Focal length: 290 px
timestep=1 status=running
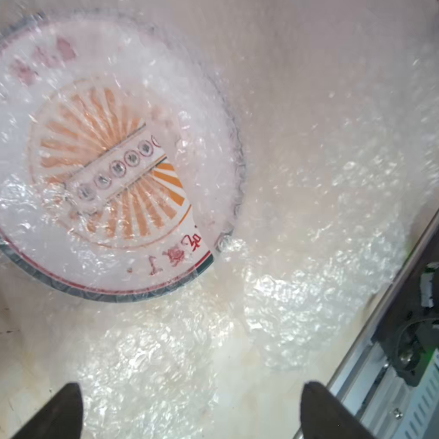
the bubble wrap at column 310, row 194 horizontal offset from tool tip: Right: 11.2 centimeters
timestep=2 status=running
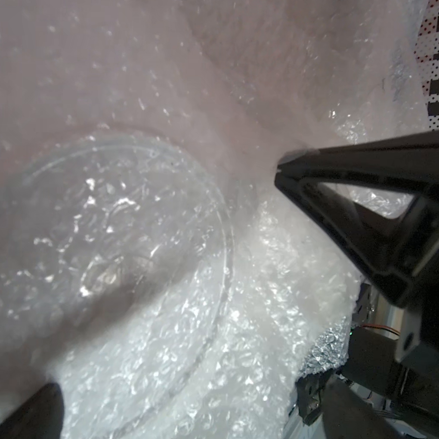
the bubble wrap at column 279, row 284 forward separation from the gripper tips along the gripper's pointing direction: 8.7 centimeters
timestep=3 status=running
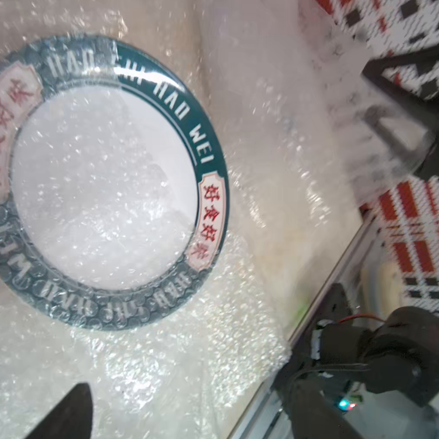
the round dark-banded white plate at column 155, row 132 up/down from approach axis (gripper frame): Up: 4.6 centimeters
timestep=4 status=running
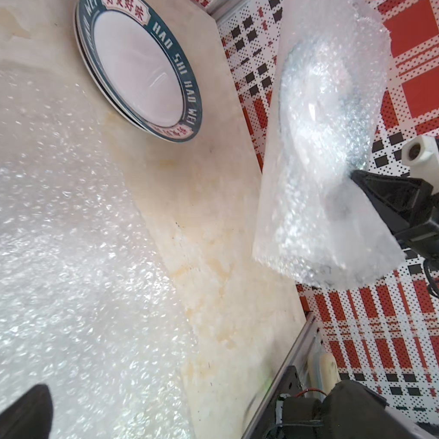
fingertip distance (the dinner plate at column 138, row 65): 42.1 centimeters
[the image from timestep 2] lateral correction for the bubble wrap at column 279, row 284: Right
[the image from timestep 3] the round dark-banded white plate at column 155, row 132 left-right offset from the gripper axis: Left: 3.3 centimeters
